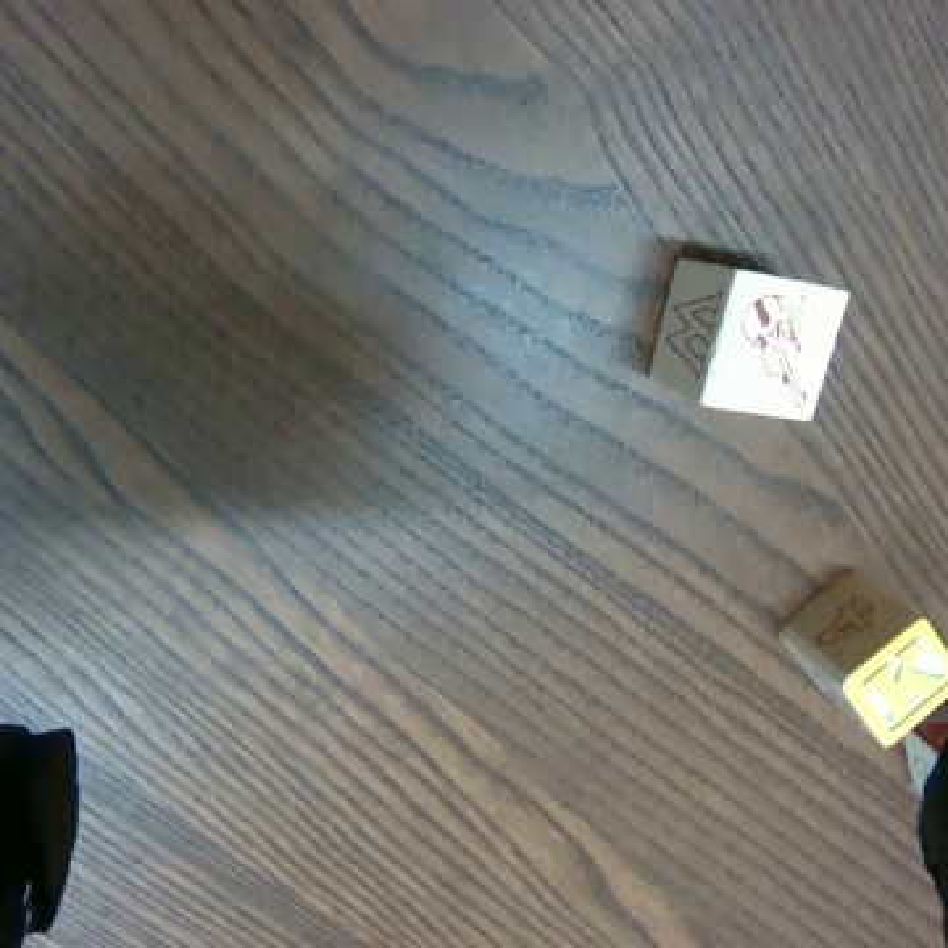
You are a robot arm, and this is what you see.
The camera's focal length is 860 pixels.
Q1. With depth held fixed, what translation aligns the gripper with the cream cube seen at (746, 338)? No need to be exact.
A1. right: 6cm, up: 2cm

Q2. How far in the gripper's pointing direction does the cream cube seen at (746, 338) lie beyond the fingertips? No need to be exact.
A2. 11cm

